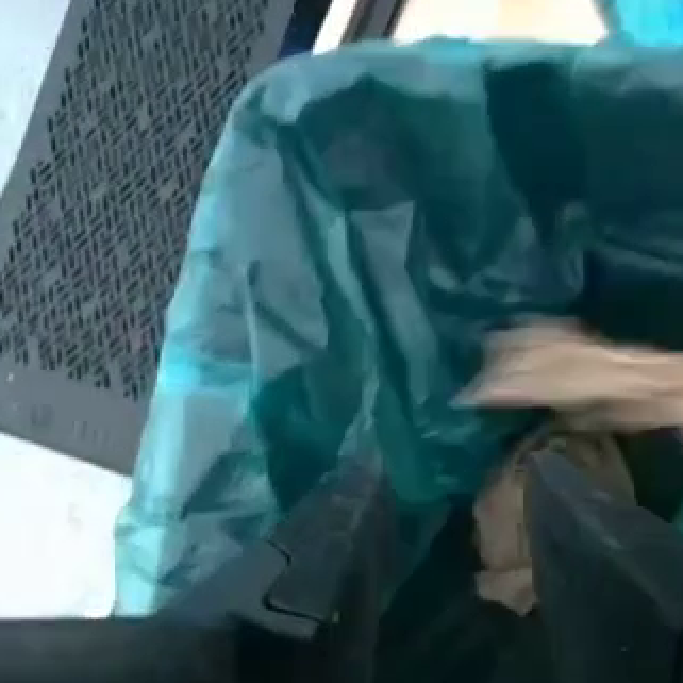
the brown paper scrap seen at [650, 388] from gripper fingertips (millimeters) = 85
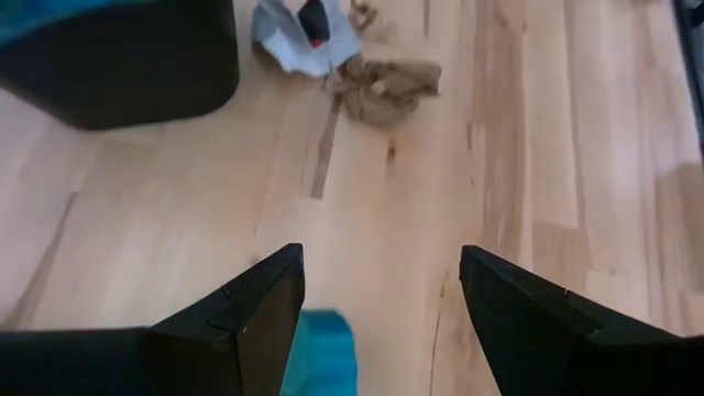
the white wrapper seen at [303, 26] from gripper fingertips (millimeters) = 273
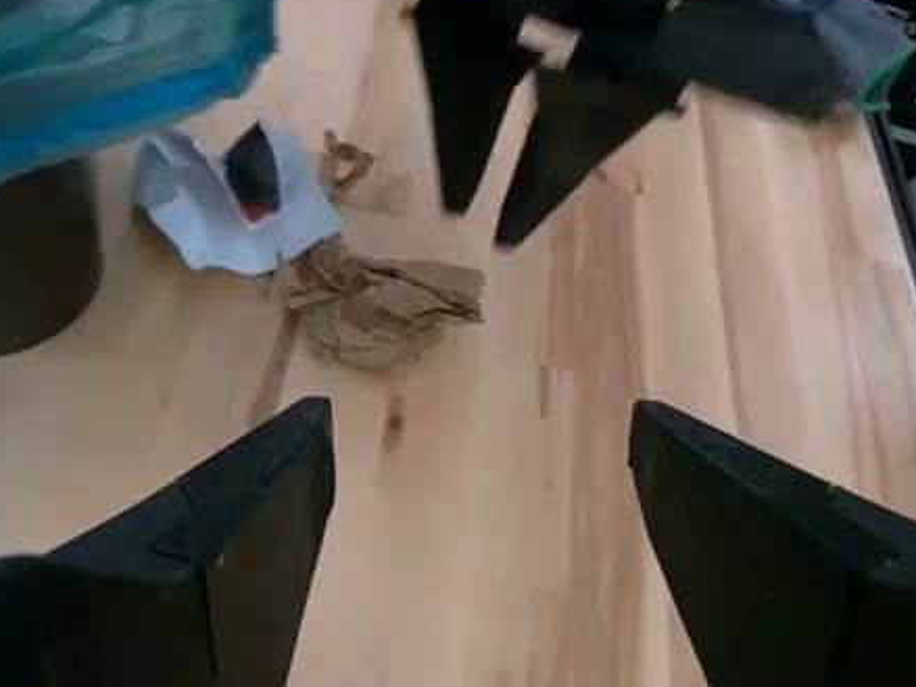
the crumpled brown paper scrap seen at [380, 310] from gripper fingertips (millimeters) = 189
